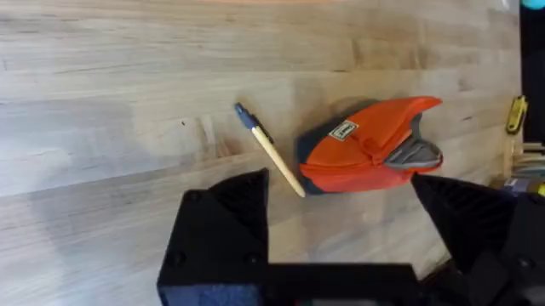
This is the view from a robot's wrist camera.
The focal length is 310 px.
- the worktop @ (128, 101) range from camera (cm): 28.0
- farther from camera (the point at (532, 157) vs the point at (312, 88)): point at (532, 157)
- Euclidean distance the orange bag @ (367, 152) to the point at (32, 162) (cm): 31.6
- farther from lens, the orange bag @ (367, 152) or the point at (163, 70): orange bag @ (367, 152)
- depth at the pen @ (272, 152) (cm): 36.6
- the point at (376, 205) depth (cm): 50.4
- farther one between the point at (32, 162) and the point at (232, 269): point at (32, 162)
